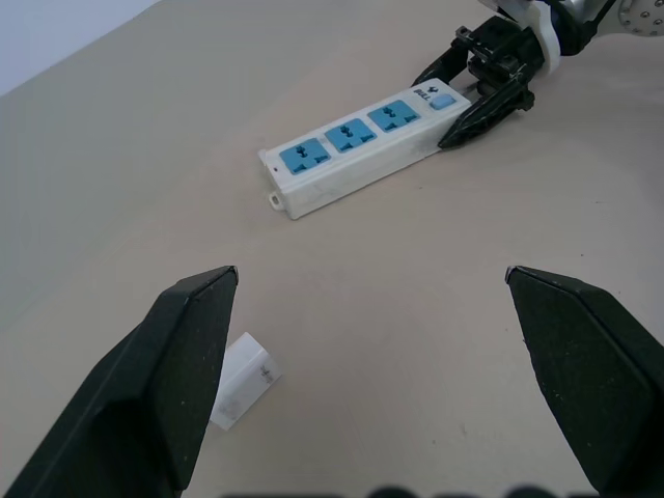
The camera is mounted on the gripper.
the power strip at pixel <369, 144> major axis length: 16.5 centimeters
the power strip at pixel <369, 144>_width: 5.7 centimeters
